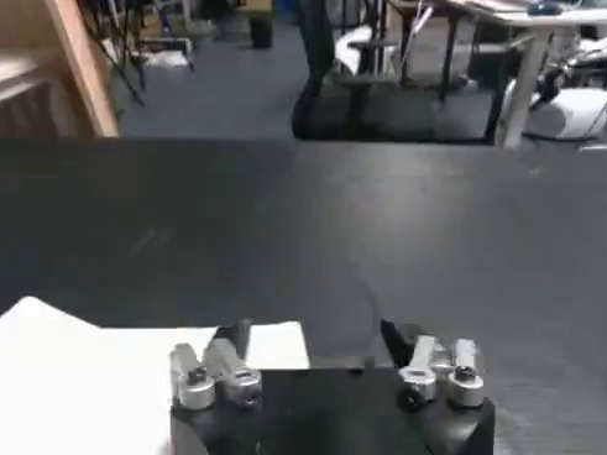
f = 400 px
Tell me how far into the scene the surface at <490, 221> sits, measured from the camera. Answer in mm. Around 346 millimetres.
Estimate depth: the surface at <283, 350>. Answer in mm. It's about 235 millimetres away.
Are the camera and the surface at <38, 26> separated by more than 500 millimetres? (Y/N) Y
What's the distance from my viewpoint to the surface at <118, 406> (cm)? About 20.9 centimetres from the camera.
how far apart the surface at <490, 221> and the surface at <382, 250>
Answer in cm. That's roughly 10.5 centimetres.
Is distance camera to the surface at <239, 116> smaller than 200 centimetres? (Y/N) N
